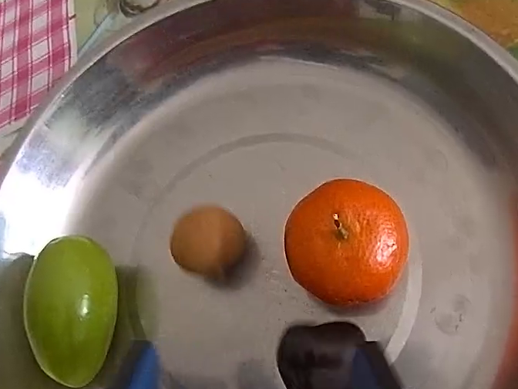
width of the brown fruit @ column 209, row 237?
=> around 2.7 cm
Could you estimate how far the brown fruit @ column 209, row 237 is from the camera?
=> around 16.9 cm
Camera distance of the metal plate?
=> around 20.0 cm
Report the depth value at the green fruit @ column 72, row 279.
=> around 16.0 cm
